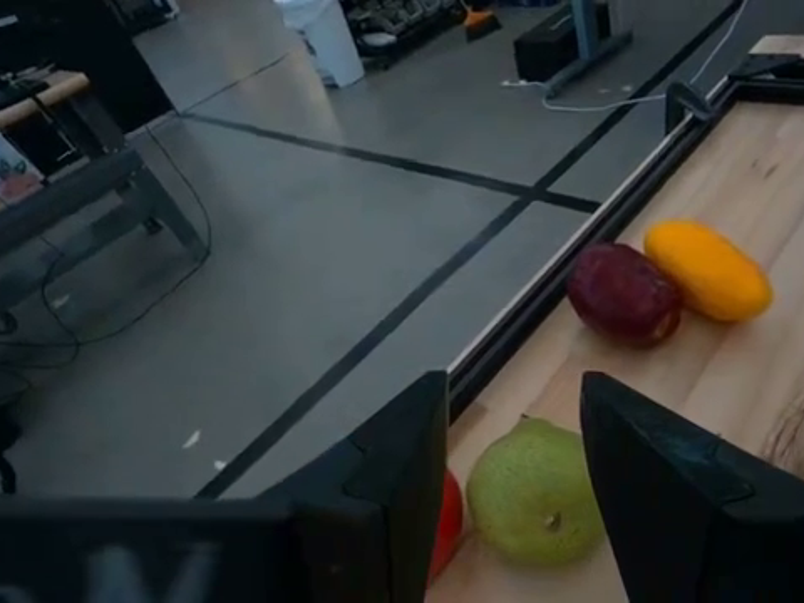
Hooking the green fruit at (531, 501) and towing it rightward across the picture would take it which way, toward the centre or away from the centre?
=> away from the centre
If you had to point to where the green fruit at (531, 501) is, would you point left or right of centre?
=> right
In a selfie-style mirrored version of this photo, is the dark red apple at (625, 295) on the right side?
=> no
